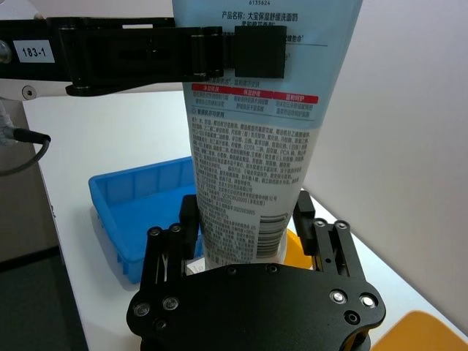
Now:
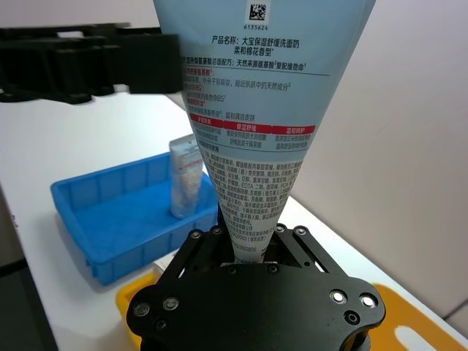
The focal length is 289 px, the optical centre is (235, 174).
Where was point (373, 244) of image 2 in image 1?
[414, 265]
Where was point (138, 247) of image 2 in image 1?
hidden
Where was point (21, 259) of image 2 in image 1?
[53, 247]
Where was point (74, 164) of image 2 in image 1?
[111, 159]
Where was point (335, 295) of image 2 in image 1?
on the gripper
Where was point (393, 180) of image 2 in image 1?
[444, 198]
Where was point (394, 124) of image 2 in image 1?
[449, 138]
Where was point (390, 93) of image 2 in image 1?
[446, 104]
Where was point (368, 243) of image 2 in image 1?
[409, 264]
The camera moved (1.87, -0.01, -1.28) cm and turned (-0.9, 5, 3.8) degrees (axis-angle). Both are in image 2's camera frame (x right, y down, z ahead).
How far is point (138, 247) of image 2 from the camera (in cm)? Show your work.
Match in image 1: hidden, so can't triangulate
Estimated depth ≈ 39.2 cm
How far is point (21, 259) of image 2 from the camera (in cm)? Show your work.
Match in image 1: (53, 247)
Lens distortion: small
With the camera's turn undone = (53, 247) rotated by (0.9, -5, -3.8) degrees = (22, 260)
Shift in x = 22 - 21 = 1 px, too small to triangulate
Estimated depth ≈ 106.3 cm
